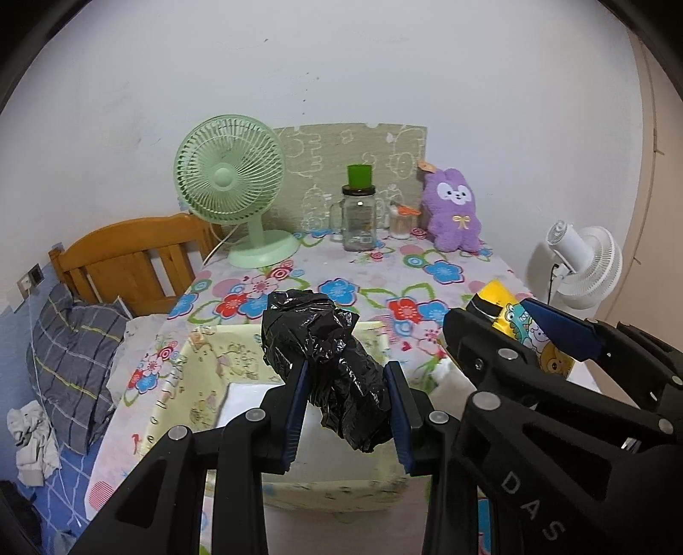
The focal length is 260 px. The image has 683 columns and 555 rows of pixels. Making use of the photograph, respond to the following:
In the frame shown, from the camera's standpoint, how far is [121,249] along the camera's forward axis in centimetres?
62.9

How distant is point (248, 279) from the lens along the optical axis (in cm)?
50.0

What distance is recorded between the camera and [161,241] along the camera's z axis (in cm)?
63.3

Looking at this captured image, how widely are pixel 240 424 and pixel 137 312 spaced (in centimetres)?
104.2

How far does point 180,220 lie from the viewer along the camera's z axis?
602 mm

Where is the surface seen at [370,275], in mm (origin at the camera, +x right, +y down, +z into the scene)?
(49, -44, 496)

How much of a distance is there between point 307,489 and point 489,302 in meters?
0.148

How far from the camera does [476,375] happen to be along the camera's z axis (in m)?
0.087

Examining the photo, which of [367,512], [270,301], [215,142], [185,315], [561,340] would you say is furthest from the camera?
[185,315]

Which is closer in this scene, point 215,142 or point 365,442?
point 365,442

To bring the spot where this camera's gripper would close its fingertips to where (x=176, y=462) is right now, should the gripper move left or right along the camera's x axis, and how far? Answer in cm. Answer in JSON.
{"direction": "left", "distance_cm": 4.4}

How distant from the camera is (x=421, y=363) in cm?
31.9

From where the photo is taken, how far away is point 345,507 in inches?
5.98

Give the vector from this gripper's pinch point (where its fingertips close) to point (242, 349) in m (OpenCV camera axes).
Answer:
(-0.104, 0.017, 0.122)

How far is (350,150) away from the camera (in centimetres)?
56.8

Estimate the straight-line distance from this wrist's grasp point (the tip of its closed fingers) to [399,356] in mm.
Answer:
217

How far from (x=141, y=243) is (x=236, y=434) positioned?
0.857 m

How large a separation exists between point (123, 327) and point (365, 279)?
813mm

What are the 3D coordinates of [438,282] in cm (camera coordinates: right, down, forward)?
(17.4, -2.9, 46.5)

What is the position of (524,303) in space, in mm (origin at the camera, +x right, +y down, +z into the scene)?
(101, 3, 122)

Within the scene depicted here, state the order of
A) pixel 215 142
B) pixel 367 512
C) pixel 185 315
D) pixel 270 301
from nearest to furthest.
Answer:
pixel 270 301 < pixel 367 512 < pixel 215 142 < pixel 185 315

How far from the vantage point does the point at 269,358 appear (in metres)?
0.142

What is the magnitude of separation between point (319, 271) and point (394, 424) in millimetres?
442

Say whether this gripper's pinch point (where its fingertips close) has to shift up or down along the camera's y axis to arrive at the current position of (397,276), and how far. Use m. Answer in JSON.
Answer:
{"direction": "up", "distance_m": 0.077}

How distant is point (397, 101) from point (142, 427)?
79.0 cm

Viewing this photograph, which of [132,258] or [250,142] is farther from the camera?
[132,258]

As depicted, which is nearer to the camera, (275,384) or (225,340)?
(225,340)
